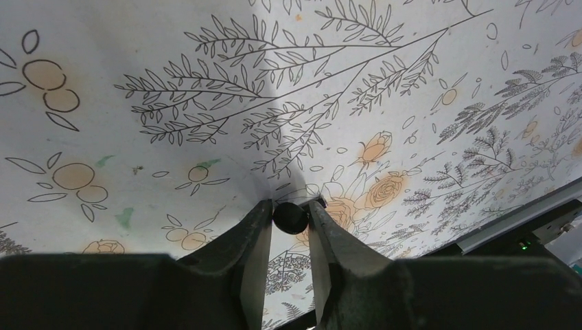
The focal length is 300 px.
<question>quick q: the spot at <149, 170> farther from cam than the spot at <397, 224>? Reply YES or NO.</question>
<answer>NO</answer>
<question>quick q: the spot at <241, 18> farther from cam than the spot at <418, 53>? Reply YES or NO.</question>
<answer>NO</answer>
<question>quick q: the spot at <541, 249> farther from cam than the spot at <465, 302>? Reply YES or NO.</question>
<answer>YES</answer>
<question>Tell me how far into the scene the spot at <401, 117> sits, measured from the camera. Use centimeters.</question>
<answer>15.1 cm</answer>
